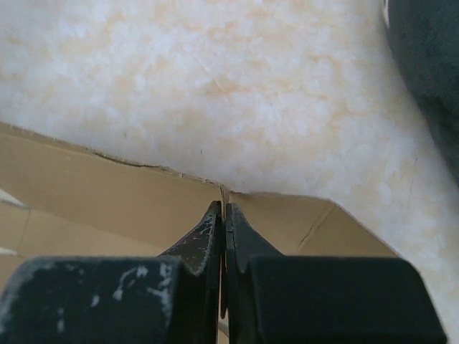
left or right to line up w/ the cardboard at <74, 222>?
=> Pretty sure it's left.
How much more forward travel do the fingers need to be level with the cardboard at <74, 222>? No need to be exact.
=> Approximately 0.10 meters.
